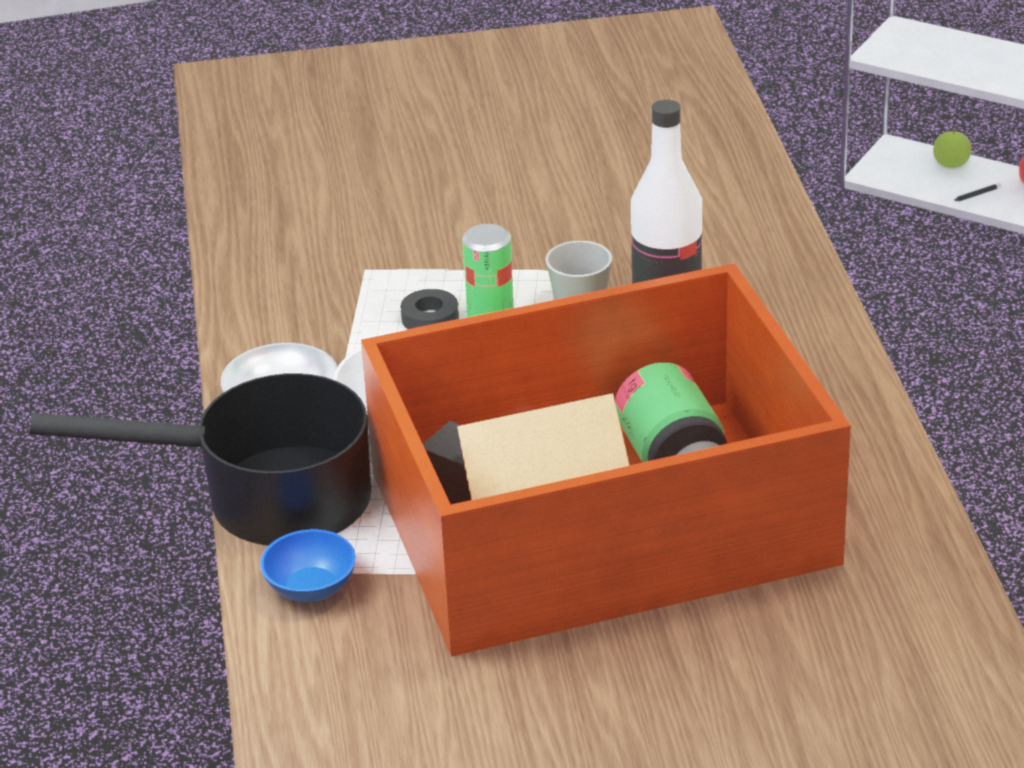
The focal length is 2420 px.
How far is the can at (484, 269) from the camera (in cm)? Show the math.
Actual size ≈ 5.1 cm
Edges: (464, 271), (511, 268)
Size in the image = √((511 − 464)² + (271 − 268)²) = 47 px
Distance = focal length × actual size / size in the image = 2420 × 5.1 / 47 = 262.6 cm
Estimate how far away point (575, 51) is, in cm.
325.9
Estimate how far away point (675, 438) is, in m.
2.42
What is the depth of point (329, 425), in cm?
252.9
